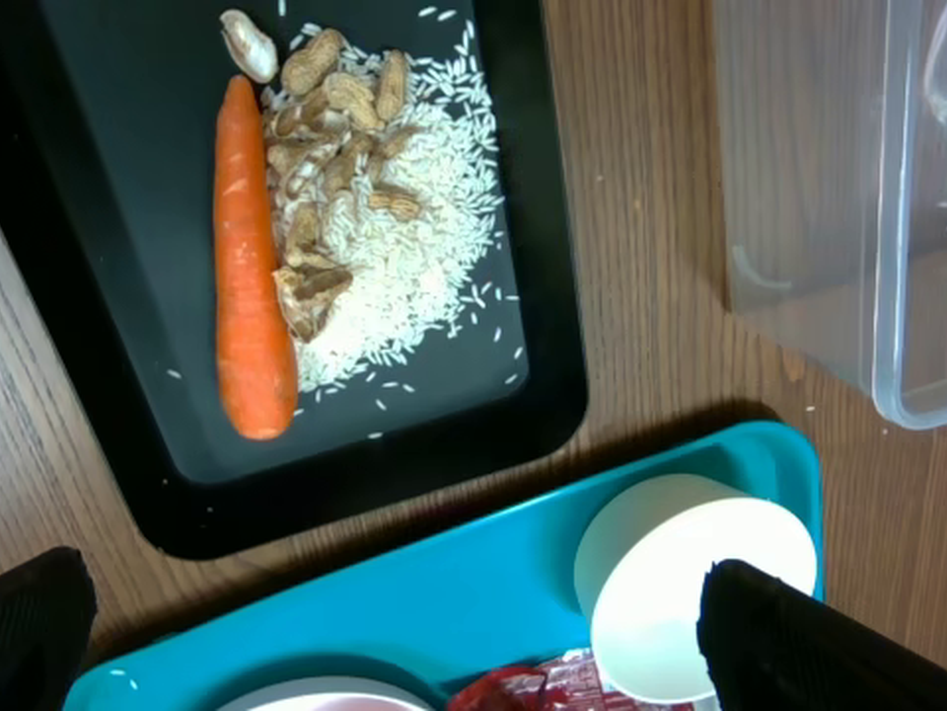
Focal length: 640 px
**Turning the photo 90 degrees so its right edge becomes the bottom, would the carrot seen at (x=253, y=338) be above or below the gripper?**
above

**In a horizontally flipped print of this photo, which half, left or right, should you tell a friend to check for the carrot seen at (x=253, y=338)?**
right

